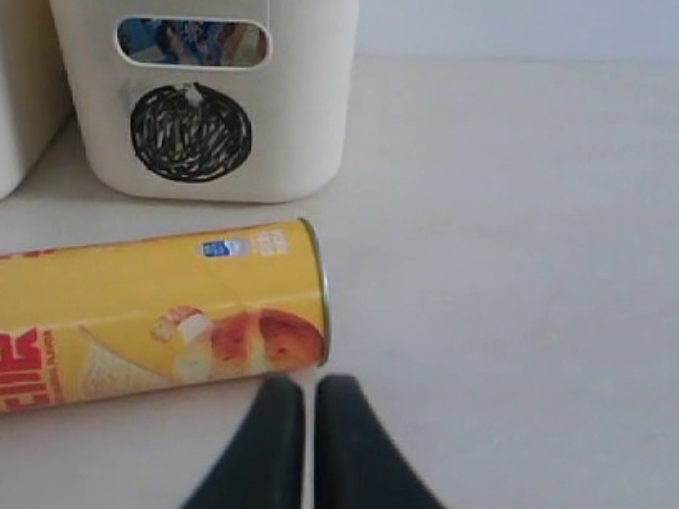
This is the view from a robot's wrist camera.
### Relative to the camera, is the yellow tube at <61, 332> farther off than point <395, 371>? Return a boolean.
false

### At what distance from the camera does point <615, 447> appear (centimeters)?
About 34.8 cm from the camera.

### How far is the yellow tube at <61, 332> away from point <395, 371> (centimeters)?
I'd say 14.9 cm.

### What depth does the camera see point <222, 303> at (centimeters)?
33.0 cm or so.

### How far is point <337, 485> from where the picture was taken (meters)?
Maybe 0.088 m.

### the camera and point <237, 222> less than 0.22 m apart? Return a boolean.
false

